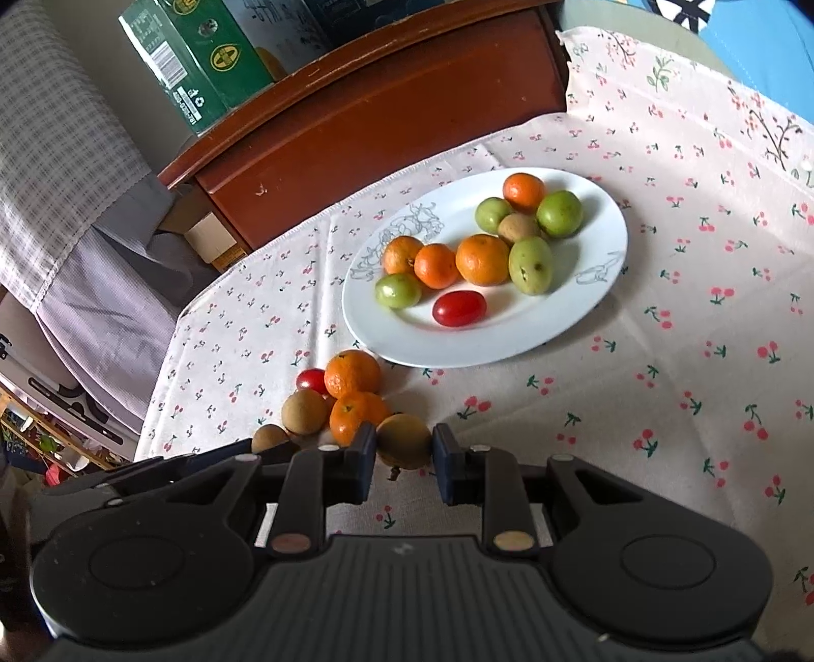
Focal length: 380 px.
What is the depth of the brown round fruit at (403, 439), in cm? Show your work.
Actual size: about 2.2 cm
Edges: (403, 413), (403, 469)
Size in the image = 469 - 413 = 56 px
Depth = focal length * actual size / size in the image = 380 * 2.2 / 56 = 14.9 cm
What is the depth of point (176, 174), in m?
0.35
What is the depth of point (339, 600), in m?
0.04
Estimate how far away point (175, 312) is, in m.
0.56
